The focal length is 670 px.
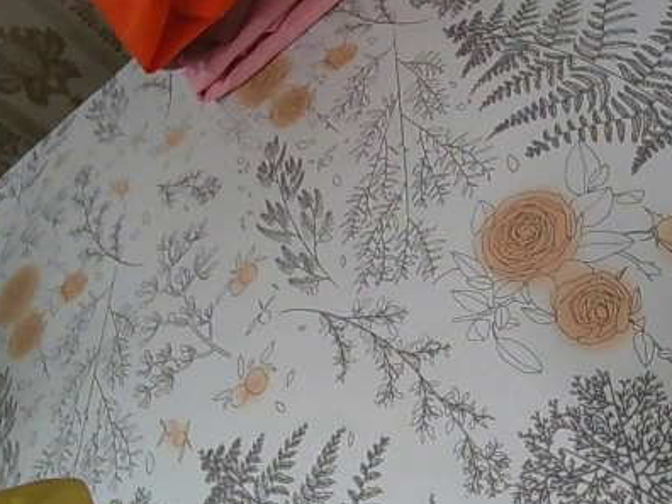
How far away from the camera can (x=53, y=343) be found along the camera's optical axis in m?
0.386

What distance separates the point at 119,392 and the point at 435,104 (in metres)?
0.206

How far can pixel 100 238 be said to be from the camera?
0.412m

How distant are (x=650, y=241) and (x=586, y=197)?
0.032 m

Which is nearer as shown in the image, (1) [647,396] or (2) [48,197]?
(1) [647,396]

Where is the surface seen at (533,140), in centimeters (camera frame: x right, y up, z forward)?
(8.2, 4.6, 26.7)

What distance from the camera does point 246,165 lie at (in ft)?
1.208

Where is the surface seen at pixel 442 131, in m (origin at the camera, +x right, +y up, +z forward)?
(0.048, 0.055, 0.298)

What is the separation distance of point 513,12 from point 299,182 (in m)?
0.133

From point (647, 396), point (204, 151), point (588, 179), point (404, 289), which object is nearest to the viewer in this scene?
point (647, 396)

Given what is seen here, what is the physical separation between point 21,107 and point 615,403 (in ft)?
1.789

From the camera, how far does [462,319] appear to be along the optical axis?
24.5cm

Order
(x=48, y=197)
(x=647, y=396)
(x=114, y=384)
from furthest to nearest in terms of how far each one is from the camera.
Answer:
(x=48, y=197)
(x=114, y=384)
(x=647, y=396)

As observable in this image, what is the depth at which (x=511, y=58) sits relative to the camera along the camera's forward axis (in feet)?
0.972

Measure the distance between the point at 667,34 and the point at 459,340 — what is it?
0.494ft

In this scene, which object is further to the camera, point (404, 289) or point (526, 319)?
point (404, 289)

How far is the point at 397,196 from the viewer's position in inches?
11.58

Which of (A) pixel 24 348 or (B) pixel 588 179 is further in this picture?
(A) pixel 24 348

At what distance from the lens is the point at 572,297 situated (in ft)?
0.733

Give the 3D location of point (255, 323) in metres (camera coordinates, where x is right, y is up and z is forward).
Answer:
(-0.035, -0.032, 0.305)

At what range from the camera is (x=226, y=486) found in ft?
0.885

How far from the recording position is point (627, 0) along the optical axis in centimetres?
27.4

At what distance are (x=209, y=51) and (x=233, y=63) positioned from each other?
15 mm
